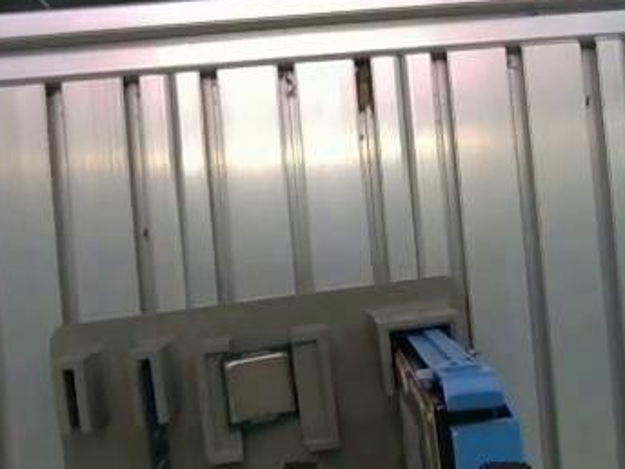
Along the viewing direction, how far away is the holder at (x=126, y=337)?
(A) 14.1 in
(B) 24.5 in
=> A
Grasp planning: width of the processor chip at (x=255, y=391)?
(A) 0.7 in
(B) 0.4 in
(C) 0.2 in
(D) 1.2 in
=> D
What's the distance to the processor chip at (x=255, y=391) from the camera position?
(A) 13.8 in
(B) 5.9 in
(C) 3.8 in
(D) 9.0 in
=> A
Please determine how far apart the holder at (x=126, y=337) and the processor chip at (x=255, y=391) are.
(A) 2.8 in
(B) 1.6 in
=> A
